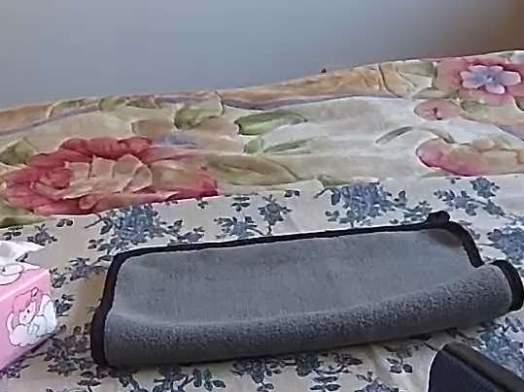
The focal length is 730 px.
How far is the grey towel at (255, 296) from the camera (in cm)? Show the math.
Actual span ≈ 29.6 cm
Opposite edges: (95, 316), (512, 266)
Apparent span = √((512 − 95)² + (316 − 266)²) = 420 px
Depth = focal length × actual span / apparent span = 730 × 29.6 / 420 = 51.4 cm
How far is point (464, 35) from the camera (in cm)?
193.6
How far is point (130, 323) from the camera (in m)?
0.48
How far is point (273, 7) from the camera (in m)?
1.87
